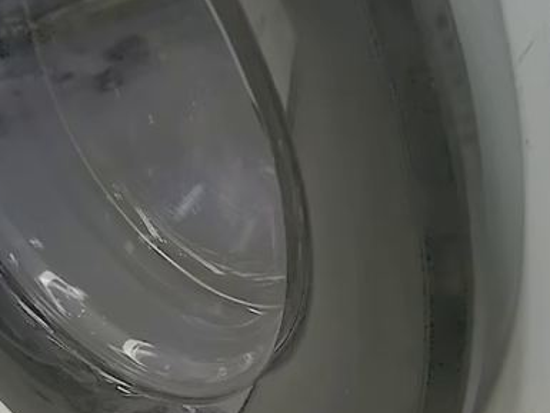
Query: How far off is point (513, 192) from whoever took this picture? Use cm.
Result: It's roughly 23 centimetres from the lens.
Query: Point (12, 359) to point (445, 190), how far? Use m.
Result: Looks like 0.38 metres.
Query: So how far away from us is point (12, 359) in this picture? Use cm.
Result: Around 49 centimetres.
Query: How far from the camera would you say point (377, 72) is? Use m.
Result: It's roughly 0.21 metres from the lens.
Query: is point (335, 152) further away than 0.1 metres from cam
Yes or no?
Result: Yes
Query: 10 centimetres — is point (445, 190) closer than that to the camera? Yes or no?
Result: No
